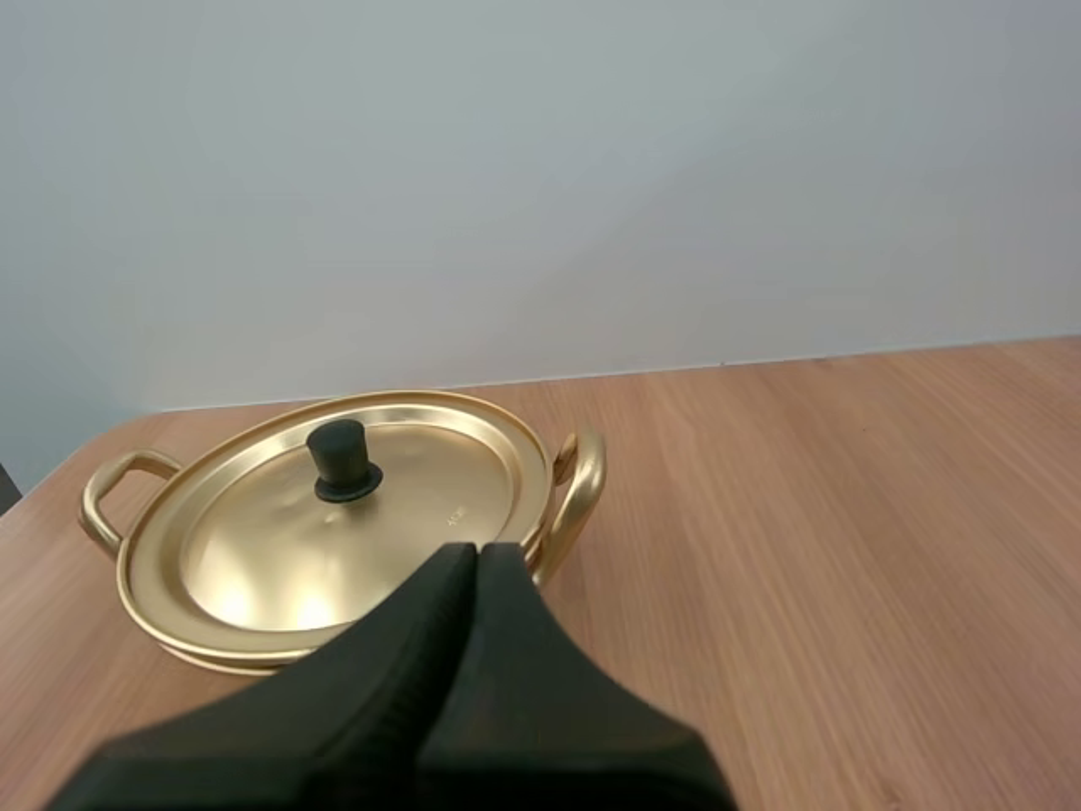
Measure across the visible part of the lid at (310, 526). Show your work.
True size ≈ 16.4 cm
Edge pixels: (129, 608), (528, 429)
Size in the image = √((528 - 129)² + (608 - 429)²) = 437 px
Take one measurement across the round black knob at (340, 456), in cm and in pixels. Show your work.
True size ≈ 3.2 cm
Edge pixels: (331, 421), (353, 499)
Size in the image = √((353 - 331)² + (499 - 421)²) = 81 px
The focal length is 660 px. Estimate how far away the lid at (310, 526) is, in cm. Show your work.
Depth = focal length · true size / size in the image = 660 · 16.4 / 437 = 24.8 cm
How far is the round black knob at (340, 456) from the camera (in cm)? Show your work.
Depth = focal length · true size / size in the image = 660 · 3.2 / 81 = 26.1 cm
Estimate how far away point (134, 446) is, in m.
0.47
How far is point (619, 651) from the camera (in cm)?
27.9
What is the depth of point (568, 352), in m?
0.50
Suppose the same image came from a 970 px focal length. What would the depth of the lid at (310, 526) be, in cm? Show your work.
Depth = focal length · true size / size in the image = 970 · 16.4 / 437 = 36.4 cm
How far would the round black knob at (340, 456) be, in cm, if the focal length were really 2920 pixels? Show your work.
Depth = focal length · true size / size in the image = 2920 · 3.2 / 81 = 115.4 cm
